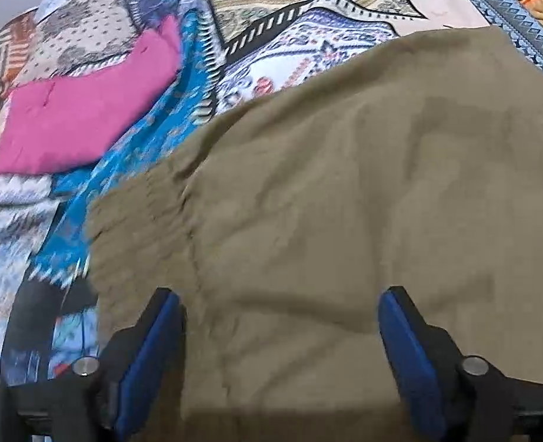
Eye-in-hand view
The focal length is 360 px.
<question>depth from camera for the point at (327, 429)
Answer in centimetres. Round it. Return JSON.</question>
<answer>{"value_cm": 10}</answer>
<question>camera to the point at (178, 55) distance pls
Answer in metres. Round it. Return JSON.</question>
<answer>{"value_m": 0.32}</answer>
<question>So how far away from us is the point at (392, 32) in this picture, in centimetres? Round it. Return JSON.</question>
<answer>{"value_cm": 27}</answer>
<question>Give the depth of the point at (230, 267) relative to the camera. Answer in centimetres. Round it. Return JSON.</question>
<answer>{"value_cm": 13}</answer>
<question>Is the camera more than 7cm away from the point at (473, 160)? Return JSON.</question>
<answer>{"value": true}</answer>
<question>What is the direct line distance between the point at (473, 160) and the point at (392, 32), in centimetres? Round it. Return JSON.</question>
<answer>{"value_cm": 17}</answer>
